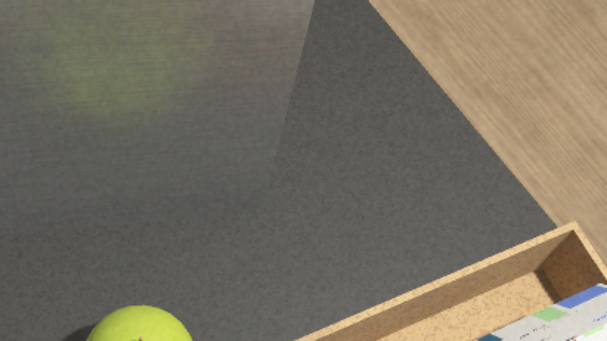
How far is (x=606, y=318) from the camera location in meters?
0.757

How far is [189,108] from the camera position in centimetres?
76.2

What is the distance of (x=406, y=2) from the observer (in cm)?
221.0

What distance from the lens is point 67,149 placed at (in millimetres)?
780

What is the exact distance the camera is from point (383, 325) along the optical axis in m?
0.844
